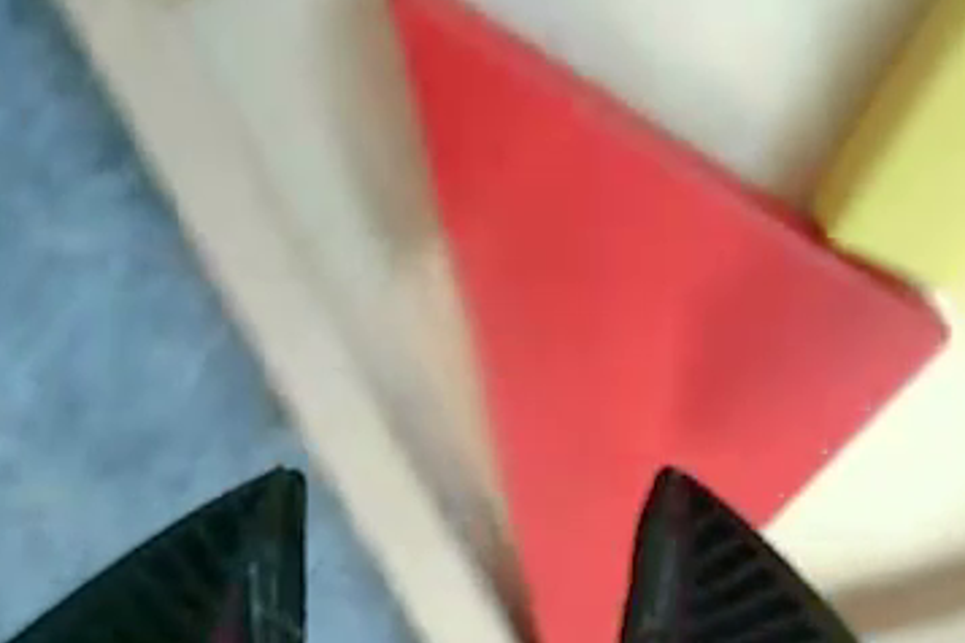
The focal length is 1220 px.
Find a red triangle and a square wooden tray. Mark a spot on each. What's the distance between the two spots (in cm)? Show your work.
Red triangle: pixel (620, 306), depth ≈ 12.9 cm
Square wooden tray: pixel (271, 255), depth ≈ 13.3 cm
Offset across the image ≈ 3.8 cm
Depth offset = 13.3 - 12.9 = 0.4 cm
Distance = sqrt(offset across the image^2 + depth offset^2) = sqrt(3.8^2 + 0.4^2) = 3.8 cm
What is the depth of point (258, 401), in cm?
14.7
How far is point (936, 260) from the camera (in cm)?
12.3
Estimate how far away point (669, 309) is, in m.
0.129
